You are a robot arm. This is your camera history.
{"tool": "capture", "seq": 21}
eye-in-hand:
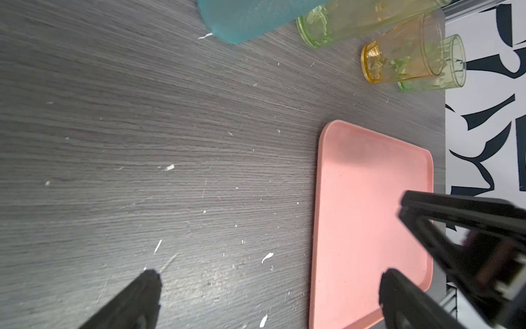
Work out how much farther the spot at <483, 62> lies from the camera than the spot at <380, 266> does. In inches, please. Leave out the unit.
7.6
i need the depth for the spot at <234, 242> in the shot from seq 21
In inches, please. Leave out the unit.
9.0
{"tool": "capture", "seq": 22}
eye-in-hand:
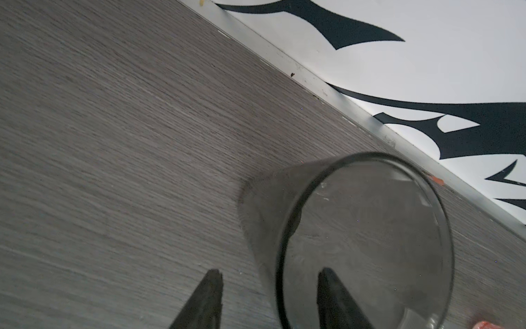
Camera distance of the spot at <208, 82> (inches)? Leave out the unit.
8.5
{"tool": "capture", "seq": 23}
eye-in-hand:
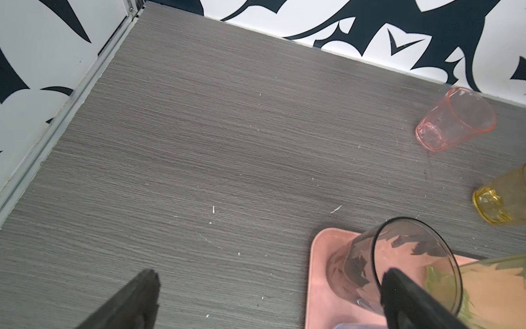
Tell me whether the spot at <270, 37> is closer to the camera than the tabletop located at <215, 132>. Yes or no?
No
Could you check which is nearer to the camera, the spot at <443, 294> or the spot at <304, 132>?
spot at <443, 294>
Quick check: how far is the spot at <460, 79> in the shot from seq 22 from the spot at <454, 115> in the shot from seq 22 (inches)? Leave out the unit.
2.1
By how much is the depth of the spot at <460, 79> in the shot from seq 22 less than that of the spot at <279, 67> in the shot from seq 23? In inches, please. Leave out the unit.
10.6
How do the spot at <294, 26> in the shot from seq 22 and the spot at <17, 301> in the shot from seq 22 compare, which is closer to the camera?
spot at <17, 301> in the shot from seq 22
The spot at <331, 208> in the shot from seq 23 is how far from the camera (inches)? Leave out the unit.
14.5
